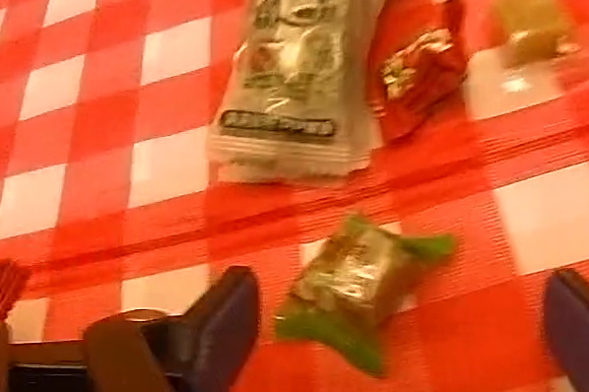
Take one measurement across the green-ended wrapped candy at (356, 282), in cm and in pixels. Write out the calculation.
Actual size ≈ 2.5 cm
Edge pixels: (313, 257), (399, 308)
Size in pixels = √((399 − 313)² + (308 − 257)²) = 100 px
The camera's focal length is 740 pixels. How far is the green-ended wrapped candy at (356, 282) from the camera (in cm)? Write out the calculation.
Depth = focal length × actual size / size in pixels = 740 × 2.5 / 100 = 18.5 cm
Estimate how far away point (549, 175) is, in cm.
19.9
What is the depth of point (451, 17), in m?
0.222
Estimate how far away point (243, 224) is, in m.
0.209
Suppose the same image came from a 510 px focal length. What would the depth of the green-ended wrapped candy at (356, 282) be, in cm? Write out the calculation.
Depth = focal length × actual size / size in pixels = 510 × 2.5 / 100 = 12.8 cm
